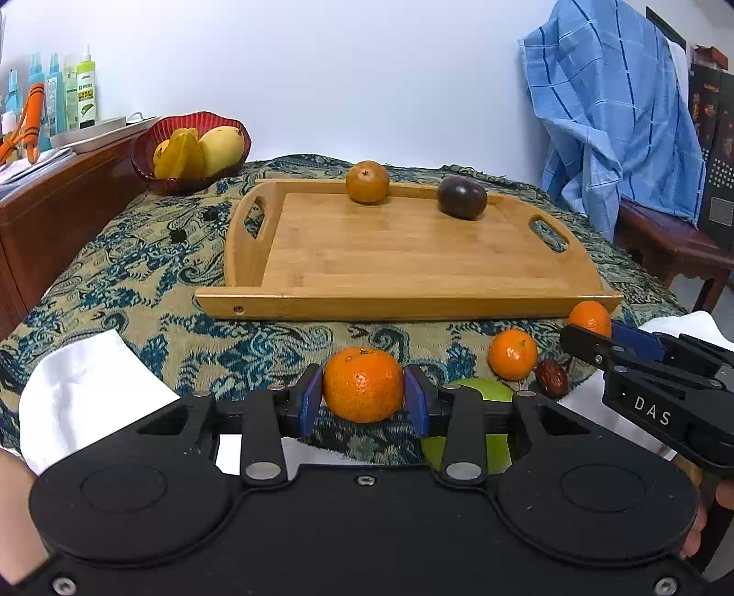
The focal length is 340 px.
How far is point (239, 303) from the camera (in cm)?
23.0
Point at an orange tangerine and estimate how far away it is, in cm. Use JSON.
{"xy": [363, 383], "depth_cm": 13.6}
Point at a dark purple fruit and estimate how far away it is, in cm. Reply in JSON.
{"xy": [461, 197], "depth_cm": 39.8}
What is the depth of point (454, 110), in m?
0.735
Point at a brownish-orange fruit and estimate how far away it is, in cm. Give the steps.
Position in the image: (367, 181)
Opposite edges: (345, 182), (389, 182)
Span in the image = 389 - 345 = 44 px
Real span ≈ 5.4 cm
Depth = focal length * real span / span in the image = 340 * 5.4 / 44 = 41.7 cm
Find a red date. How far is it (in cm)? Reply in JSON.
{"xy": [553, 376], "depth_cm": 21.2}
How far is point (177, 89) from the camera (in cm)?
60.6
